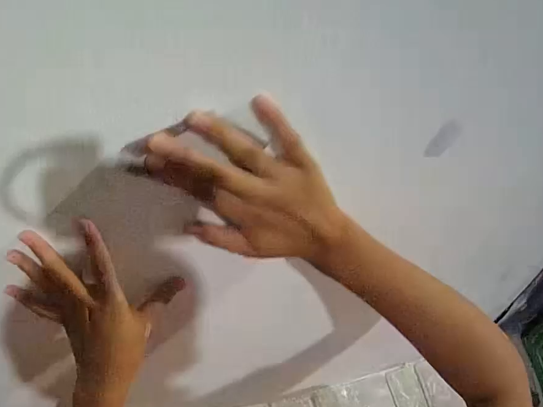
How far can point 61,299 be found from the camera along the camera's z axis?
10.63 inches

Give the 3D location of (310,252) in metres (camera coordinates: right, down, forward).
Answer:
(0.032, 0.038, 0.302)

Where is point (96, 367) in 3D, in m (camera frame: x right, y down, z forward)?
(-0.144, 0.141, 0.273)

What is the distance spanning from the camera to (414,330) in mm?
300

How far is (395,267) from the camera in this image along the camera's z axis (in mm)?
303

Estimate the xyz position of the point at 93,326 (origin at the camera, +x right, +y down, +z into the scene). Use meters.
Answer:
(-0.145, 0.103, 0.276)

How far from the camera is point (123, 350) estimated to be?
0.935ft

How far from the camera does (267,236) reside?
11.53 inches

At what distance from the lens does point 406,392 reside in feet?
2.627

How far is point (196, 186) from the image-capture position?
0.854 feet

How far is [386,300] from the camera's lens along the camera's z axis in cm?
30.4

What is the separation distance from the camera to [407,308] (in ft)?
0.987
